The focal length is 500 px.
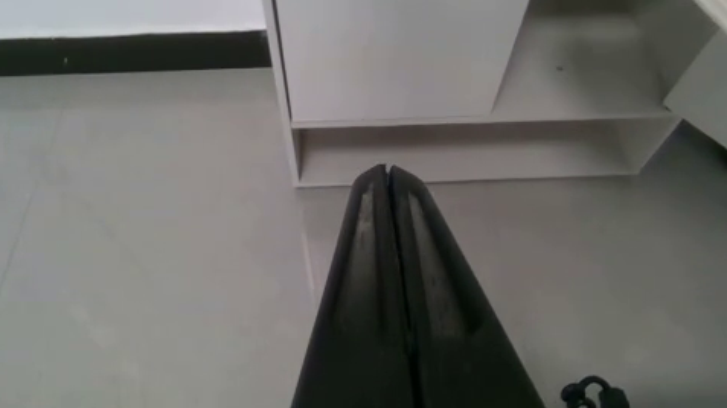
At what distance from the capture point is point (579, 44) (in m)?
0.709

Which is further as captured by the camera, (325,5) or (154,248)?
(154,248)

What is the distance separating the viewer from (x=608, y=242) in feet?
2.385

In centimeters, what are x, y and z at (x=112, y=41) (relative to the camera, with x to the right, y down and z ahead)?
(-41.7, -26.8, 79.9)

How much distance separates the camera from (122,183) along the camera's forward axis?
73.4cm

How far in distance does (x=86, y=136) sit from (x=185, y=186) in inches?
7.78

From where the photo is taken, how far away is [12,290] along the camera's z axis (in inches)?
25.21

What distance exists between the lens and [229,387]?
1.939ft

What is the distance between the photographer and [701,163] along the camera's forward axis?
0.811 meters

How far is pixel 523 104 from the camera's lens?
65.5cm

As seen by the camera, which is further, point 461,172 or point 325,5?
point 461,172

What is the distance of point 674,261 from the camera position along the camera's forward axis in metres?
0.717

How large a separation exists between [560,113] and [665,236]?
26.5cm

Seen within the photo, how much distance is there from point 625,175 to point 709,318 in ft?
0.771

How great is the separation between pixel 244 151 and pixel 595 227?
54.2 centimetres

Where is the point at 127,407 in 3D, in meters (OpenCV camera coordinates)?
(-0.281, 0.241, 0.573)

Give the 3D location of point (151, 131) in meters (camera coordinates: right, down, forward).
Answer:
(-0.344, -0.117, 0.786)

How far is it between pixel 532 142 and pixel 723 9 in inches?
18.58

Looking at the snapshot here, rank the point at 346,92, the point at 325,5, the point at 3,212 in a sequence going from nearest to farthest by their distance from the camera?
the point at 325,5, the point at 346,92, the point at 3,212

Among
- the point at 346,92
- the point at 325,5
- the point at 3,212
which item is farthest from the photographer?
the point at 3,212

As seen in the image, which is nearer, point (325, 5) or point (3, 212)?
point (325, 5)

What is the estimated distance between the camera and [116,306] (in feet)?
2.083

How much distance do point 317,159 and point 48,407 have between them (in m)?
0.472
